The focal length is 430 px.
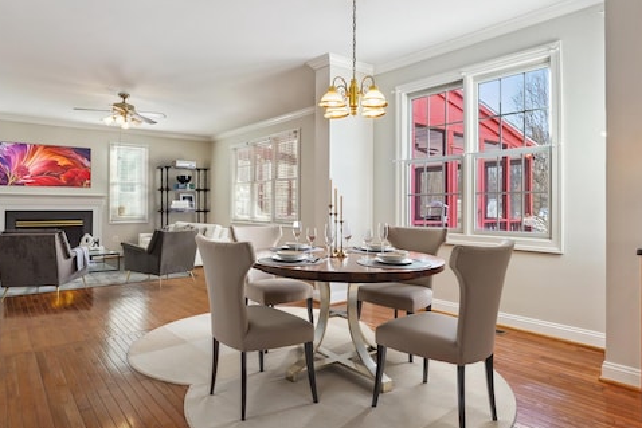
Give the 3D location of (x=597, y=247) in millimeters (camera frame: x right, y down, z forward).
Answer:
(2124, 257, 3174)

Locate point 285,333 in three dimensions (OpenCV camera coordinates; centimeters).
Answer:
(-19, 65, 235)

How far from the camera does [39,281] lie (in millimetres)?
5251

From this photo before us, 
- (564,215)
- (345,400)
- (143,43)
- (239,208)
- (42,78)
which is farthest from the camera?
(239,208)

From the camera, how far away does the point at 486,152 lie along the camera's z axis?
155 inches

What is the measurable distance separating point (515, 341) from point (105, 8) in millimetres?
4286

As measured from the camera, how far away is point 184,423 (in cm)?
224

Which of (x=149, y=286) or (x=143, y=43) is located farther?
(x=149, y=286)

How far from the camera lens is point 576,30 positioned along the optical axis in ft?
10.7

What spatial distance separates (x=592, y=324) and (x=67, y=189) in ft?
28.2

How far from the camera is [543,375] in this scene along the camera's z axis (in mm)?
2733

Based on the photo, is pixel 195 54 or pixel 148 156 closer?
pixel 195 54

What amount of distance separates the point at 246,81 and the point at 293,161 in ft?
6.40

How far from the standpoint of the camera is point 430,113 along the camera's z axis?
4526 mm

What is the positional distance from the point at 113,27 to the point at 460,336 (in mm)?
3880

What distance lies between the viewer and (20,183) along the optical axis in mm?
7853

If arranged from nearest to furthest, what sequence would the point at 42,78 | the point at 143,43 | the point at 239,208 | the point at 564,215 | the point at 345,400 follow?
1. the point at 345,400
2. the point at 564,215
3. the point at 143,43
4. the point at 42,78
5. the point at 239,208

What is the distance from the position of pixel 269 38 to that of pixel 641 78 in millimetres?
3063

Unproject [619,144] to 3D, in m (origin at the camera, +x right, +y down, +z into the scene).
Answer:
(1.87, -0.44, 2.57)

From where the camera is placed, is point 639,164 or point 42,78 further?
point 42,78

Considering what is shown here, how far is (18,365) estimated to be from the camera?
3108 mm

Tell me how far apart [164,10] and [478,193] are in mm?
3212

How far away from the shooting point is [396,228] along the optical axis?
366 centimetres
